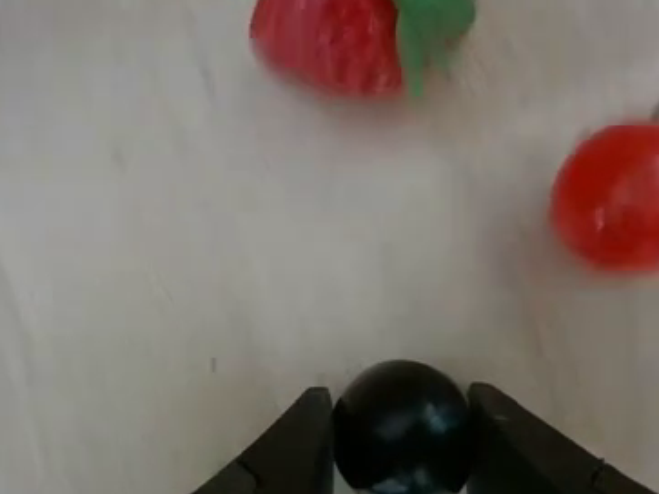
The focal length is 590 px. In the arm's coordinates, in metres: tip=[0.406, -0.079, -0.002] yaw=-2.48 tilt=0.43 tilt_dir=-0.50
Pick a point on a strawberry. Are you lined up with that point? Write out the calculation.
Strawberry: at (342, 31)
Spot straight below the gripper: (403, 415)
Gap right in the image ~ -0.006 m
Gap up in the image ~ 0.061 m
Image right, in the arm's axes = (cos(yaw), sin(yaw)) = (cos(-2.48), sin(-2.48)) = (-0.789, -0.614)
Image up, in the arm's axes = (-sin(yaw), cos(yaw)) = (0.614, -0.789)
Move = gap right * image right + gap up * image up = -0.006 * (-0.789, -0.614) + 0.061 * (0.614, -0.789) = (0.042, -0.044) m
New position = tip + move = (0.406, -0.079) + (0.042, -0.044) = (0.448, -0.123) m
Length of the move = sqrt(0.042**2 + (-0.044)**2) = 0.061 m
Lined up (within 0.02 m)? 0.061 >= 0.02, so no
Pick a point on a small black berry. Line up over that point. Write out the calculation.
Small black berry: at (402, 433)
Spot straight below the gripper: (403, 415)
Gap right in the image ~ 0.002 m
Gap up in the image ~ 0.001 m
Image right, in the arm's axes = (cos(yaw), sin(yaw)) = (cos(-2.48), sin(-2.48)) = (-0.789, -0.614)
Image up, in the arm's axes = (-sin(yaw), cos(yaw)) = (0.614, -0.789)
Move = gap right * image right + gap up * image up = 0.002 * (-0.789, -0.614) + 0.001 * (0.614, -0.789) = (-0.001, -0.002) m
New position = tip + move = (0.406, -0.079) + (-0.001, -0.002) = (0.405, -0.081) m
Length of the move = sqrt((-0.001)**2 + (-0.002)**2) = 0.002 m
Lined up to begin with (within 0.02 m)? 0.002 < 0.02, so yes
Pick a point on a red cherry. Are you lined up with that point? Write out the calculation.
Red cherry: at (636, 195)
Spot straight below the gripper: (403, 415)
Gap right in the image ~ 0.036 m
Gap up in the image ~ 0.034 m
Image right, in the arm's axes = (cos(yaw), sin(yaw)) = (cos(-2.48), sin(-2.48)) = (-0.789, -0.614)
Image up, in the arm's axes = (-sin(yaw), cos(yaw)) = (0.614, -0.789)
Move = gap right * image right + gap up * image up = 0.036 * (-0.789, -0.614) + 0.034 * (0.614, -0.789) = (-0.008, -0.049) m
New position = tip + move = (0.406, -0.079) + (-0.008, -0.049) = (0.398, -0.128) m
Length of the move = sqrt((-0.008)**2 + (-0.049)**2) = 0.050 m
Lined up (within 0.02 m)? 0.050 >= 0.02, so no
